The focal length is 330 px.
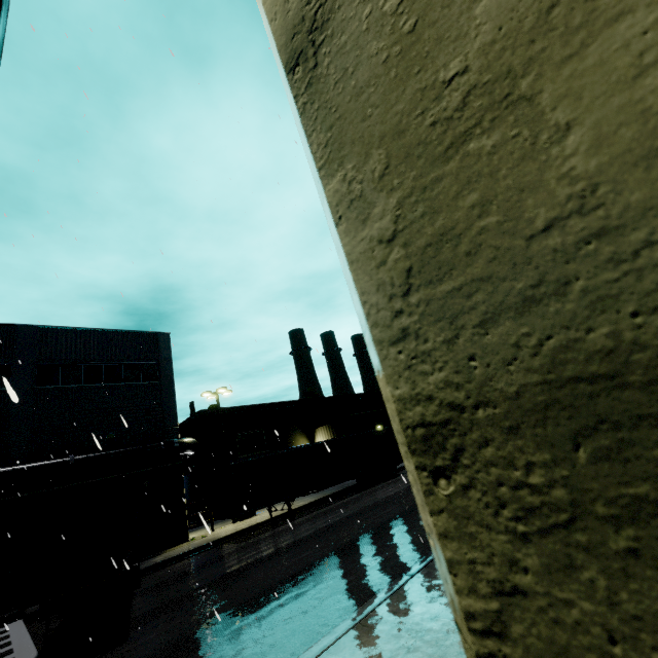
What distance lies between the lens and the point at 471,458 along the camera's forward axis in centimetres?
35

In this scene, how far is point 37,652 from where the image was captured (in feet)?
30.7

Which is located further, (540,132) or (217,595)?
(217,595)

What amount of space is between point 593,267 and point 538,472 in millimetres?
192

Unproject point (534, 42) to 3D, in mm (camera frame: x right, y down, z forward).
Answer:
(209, -291, 335)

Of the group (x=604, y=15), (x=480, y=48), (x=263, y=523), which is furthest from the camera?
(x=263, y=523)

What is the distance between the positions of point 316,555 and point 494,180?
525 inches

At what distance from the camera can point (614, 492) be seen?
0.88 feet

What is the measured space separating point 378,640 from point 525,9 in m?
6.75

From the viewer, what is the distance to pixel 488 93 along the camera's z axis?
14.4 inches

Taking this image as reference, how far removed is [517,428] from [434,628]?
632cm

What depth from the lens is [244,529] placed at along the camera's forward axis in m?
19.8

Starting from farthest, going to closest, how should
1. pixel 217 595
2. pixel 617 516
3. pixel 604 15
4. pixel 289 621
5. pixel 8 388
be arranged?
1. pixel 217 595
2. pixel 289 621
3. pixel 8 388
4. pixel 604 15
5. pixel 617 516

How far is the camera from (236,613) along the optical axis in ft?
26.7

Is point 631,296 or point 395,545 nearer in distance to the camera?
point 631,296

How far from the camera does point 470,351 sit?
36 centimetres

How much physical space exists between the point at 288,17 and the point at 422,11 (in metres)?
0.38

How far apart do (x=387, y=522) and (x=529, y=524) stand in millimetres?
14731

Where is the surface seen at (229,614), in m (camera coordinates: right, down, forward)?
(-2.47, 7.11, 8.20)

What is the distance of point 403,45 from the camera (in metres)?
0.45

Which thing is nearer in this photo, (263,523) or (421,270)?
(421,270)

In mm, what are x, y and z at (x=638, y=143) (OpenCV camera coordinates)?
(256, -154, 272)

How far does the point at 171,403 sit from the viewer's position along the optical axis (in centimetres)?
2430
